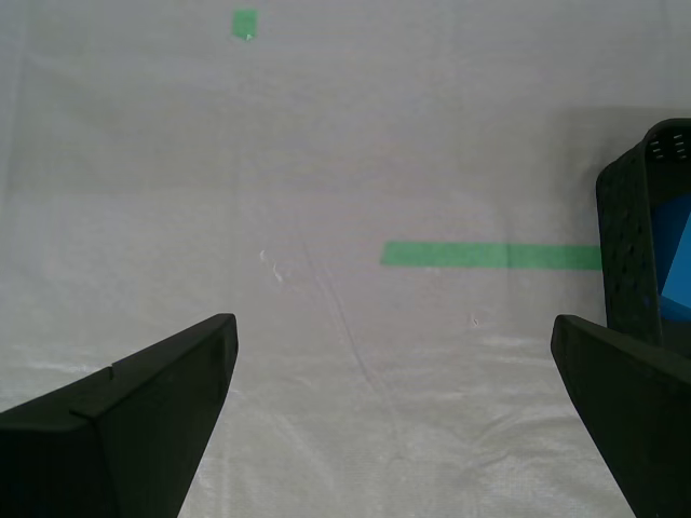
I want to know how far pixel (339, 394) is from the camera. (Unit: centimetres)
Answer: 29.8 cm
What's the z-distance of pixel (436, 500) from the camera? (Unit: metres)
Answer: 0.290 m
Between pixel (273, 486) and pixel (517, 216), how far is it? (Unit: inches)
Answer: 10.3 in
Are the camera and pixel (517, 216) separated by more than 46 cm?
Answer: no
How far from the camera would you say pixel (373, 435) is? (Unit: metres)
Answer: 0.295 m
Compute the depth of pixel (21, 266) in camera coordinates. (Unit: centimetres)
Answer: 30.5 cm
